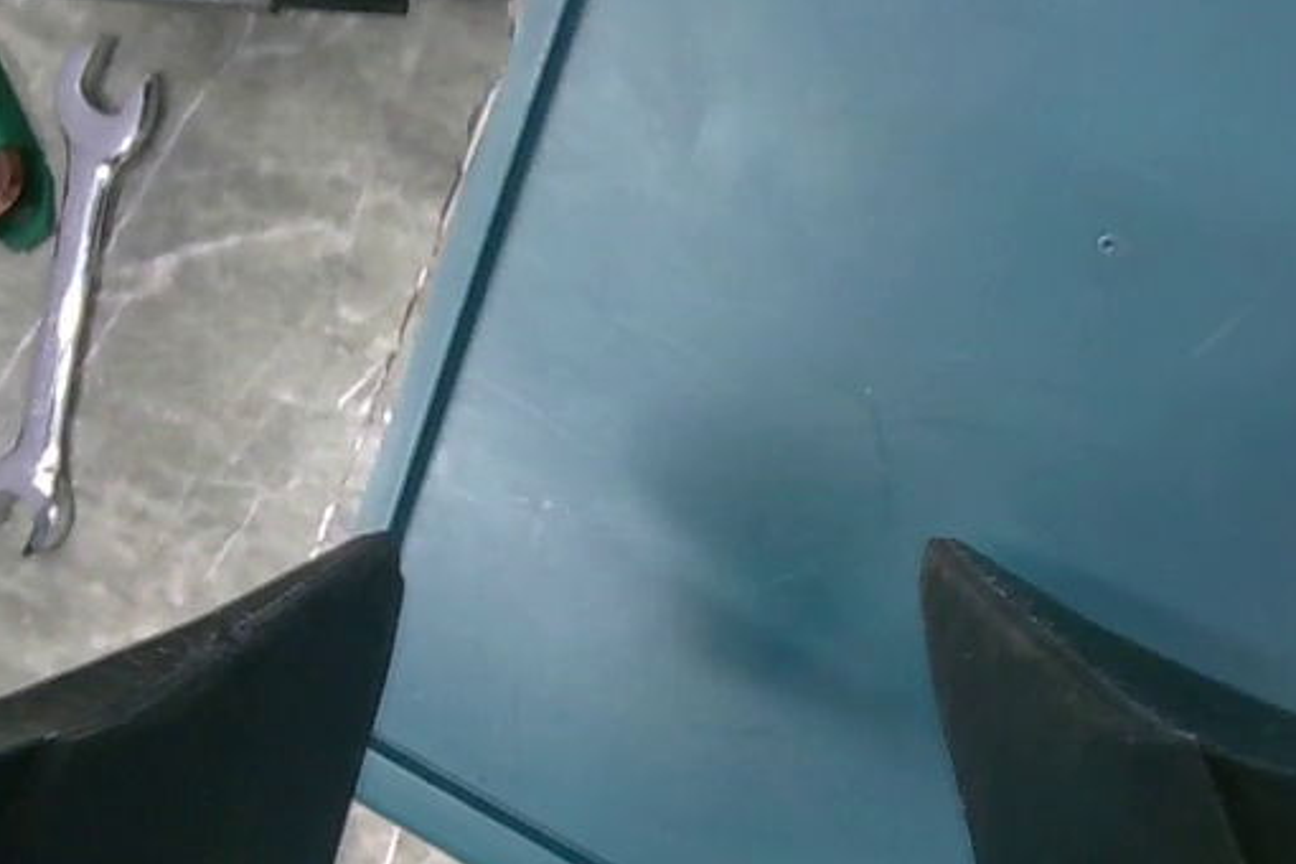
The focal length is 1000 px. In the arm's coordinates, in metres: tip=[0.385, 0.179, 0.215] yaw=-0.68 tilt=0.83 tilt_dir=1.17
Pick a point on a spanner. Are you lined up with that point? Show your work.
Spanner: pixel (29, 476)
Where the gripper would land if it went straight down: (731, 512)
Gap right in the image ≈ -0.365 m
Gap up in the image ≈ -0.025 m, after correcting for the viewing angle (in raw pixels, the point is above the landing spot)
Image right, in the arm's axes = (cos(yaw), sin(yaw)) = (cos(-0.68), sin(-0.68)) = (0.778, -0.629)
Image up, in the arm's axes = (-sin(yaw), cos(yaw)) = (0.629, 0.778)
Move = gap right × image right + gap up × image up = -0.365 × (0.778, -0.629) + (-0.025) × (0.629, 0.778) = (-0.300, 0.210) m
New position = tip + move = (0.385, 0.179) + (-0.300, 0.210) = (0.085, 0.389) m
Distance to move = √((-0.300)² + 0.210²) = 0.366 m
Lined up (within 0.02 m)? 0.366 ≥ 0.02, so no
